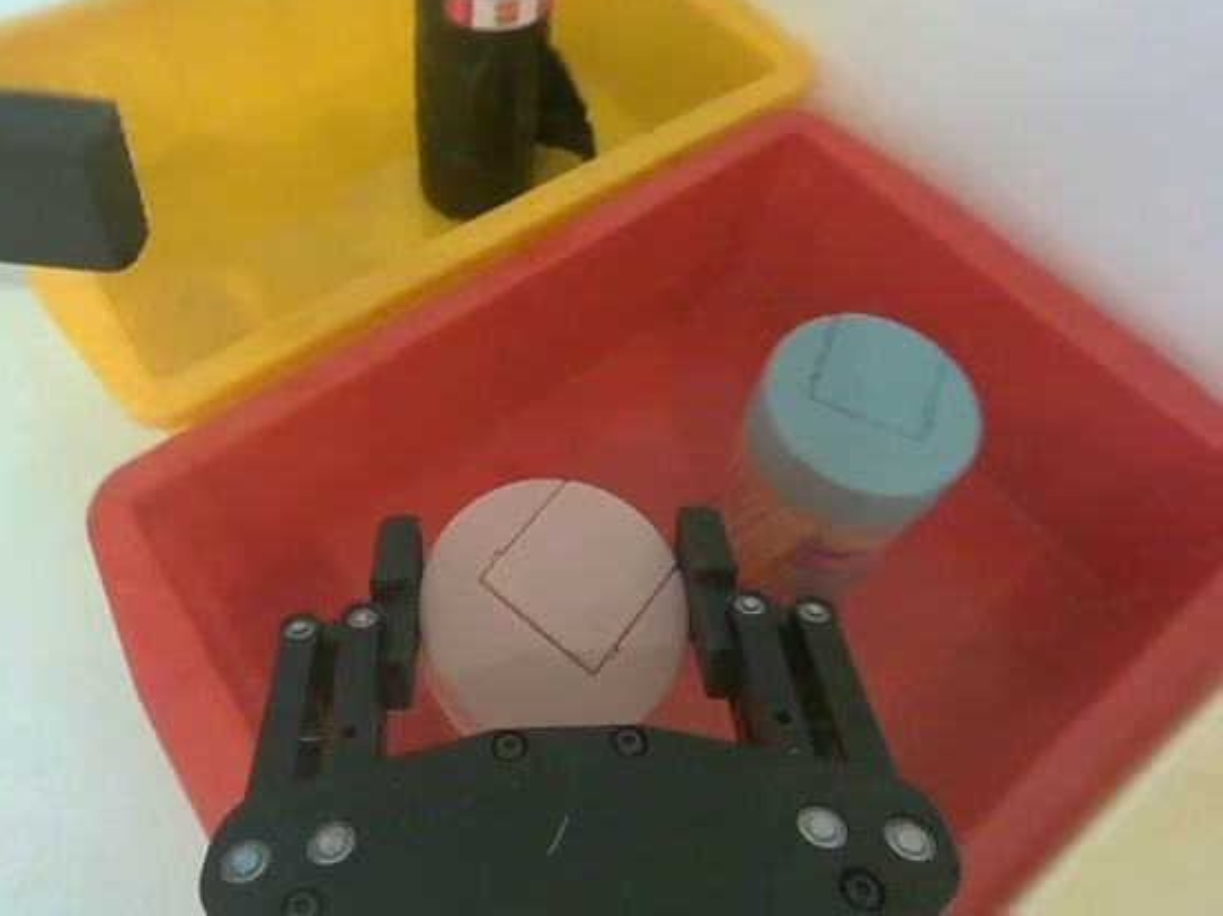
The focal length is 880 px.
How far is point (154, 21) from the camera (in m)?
0.312
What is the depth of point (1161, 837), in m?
0.220
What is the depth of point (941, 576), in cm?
25.6
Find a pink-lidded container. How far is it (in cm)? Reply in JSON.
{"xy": [550, 594], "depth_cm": 16.9}
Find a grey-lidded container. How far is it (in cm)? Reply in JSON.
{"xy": [857, 416], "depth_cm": 19.6}
